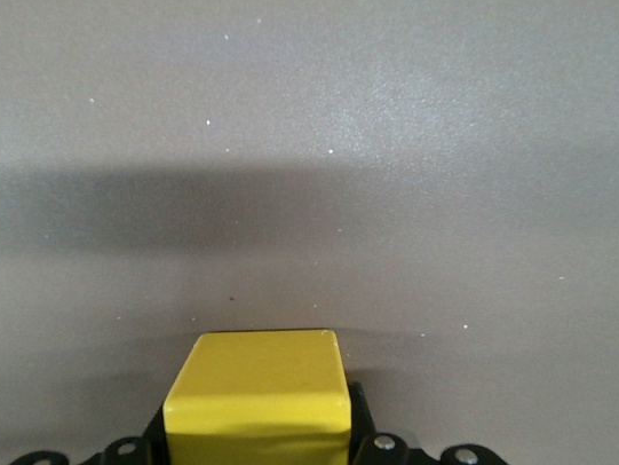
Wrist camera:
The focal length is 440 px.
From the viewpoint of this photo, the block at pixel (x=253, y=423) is 11.4 centimetres away.
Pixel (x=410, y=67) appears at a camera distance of 14.8 centimetres.
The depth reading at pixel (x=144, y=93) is 14.6 centimetres.
